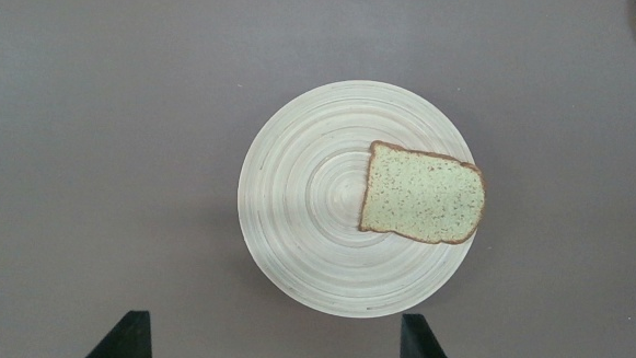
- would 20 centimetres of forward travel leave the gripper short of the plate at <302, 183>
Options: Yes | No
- Yes
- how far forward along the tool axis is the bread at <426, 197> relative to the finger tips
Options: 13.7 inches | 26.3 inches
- 13.7 inches
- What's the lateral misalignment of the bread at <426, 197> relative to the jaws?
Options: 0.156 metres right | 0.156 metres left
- 0.156 metres right
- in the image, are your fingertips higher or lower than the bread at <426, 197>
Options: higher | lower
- lower
